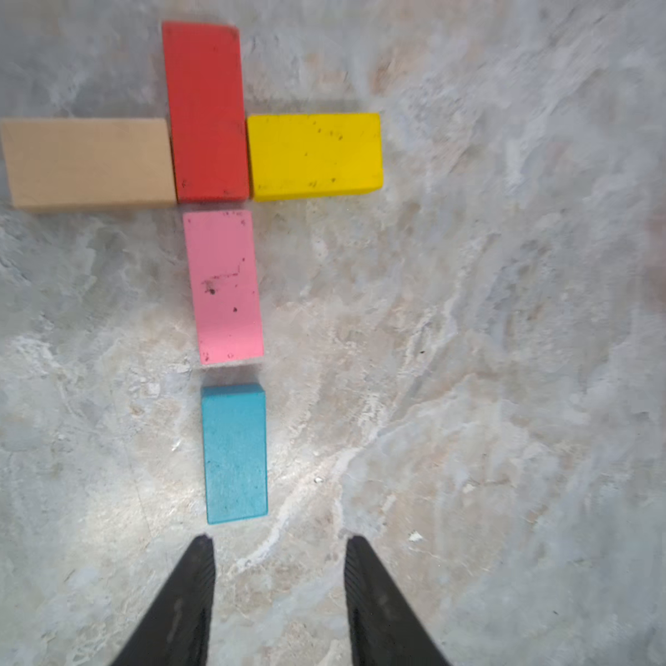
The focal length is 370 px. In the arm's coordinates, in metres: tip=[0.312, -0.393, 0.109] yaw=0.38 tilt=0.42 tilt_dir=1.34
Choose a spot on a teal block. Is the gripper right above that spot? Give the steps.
Teal block: at (231, 405)
Spot straight below the gripper: (239, 430)
Gap right in the image ≈ -0.004 m
Gap up in the image ≈ 0.011 m
Image right, in the arm's axes = (cos(yaw), sin(yaw)) = (cos(0.38), sin(0.38)) = (0.929, 0.371)
Image up, in the arm's axes = (-sin(yaw), cos(yaw)) = (-0.371, 0.929)
Move = gap right * image right + gap up * image up = -0.004 * (0.929, 0.371) + 0.011 * (-0.371, 0.929) = (-0.008, 0.009) m
Target = tip + move = (0.312, -0.393) + (-0.008, 0.009) = (0.304, -0.384) m
Length of the move = sqrt((-0.008)^2 + 0.009^2) = 0.012 m
Lined up (within 0.02 m)? 0.012 < 0.02, so yes
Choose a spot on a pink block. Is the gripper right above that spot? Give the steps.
Pink block: at (220, 251)
Spot straight below the gripper: (239, 430)
Gap right in the image ≈ -0.007 m
Gap up in the image ≈ 0.076 m
Image right, in the arm's axes = (cos(yaw), sin(yaw)) = (cos(0.38), sin(0.38)) = (0.929, 0.371)
Image up, in the arm's axes = (-sin(yaw), cos(yaw)) = (-0.371, 0.929)
Move = gap right * image right + gap up * image up = -0.007 * (0.929, 0.371) + 0.076 * (-0.371, 0.929) = (-0.035, 0.068) m
Target = tip + move = (0.312, -0.393) + (-0.035, 0.068) = (0.277, -0.325) m
Length of the move = sqrt((-0.035)^2 + 0.068^2) = 0.076 m
Lined up (within 0.02 m)? 0.076 >= 0.02, so no
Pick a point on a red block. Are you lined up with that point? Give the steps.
Red block: at (202, 49)
Spot straight below the gripper: (239, 430)
Gap right in the image ≈ -0.013 m
Gap up in the image ≈ 0.147 m
Image right, in the arm's axes = (cos(yaw), sin(yaw)) = (cos(0.38), sin(0.38)) = (0.929, 0.371)
Image up, in the arm's axes = (-sin(yaw), cos(yaw)) = (-0.371, 0.929)
Move = gap right * image right + gap up * image up = -0.013 * (0.929, 0.371) + 0.147 * (-0.371, 0.929) = (-0.067, 0.132) m
Target = tip + move = (0.312, -0.393) + (-0.067, 0.132) = (0.245, -0.261) m
Length of the move = sqrt((-0.067)^2 + 0.132^2) = 0.148 m
Lined up (within 0.02 m)? 0.148 >= 0.02, so no
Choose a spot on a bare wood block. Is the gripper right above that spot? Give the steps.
Bare wood block: at (80, 162)
Spot straight below the gripper: (239, 430)
Gap right in the image ≈ -0.059 m
Gap up in the image ≈ 0.105 m
Image right, in the arm's axes = (cos(yaw), sin(yaw)) = (cos(0.38), sin(0.38)) = (0.929, 0.371)
Image up, in the arm's axes = (-sin(yaw), cos(yaw)) = (-0.371, 0.929)
Move = gap right * image right + gap up * image up = -0.059 * (0.929, 0.371) + 0.105 * (-0.371, 0.929) = (-0.094, 0.076) m
Target = tip + move = (0.312, -0.393) + (-0.094, 0.076) = (0.218, -0.317) m
Length of the move = sqrt((-0.094)^2 + 0.076^2) = 0.121 m
Lined up (within 0.02 m)? 0.121 >= 0.02, so no
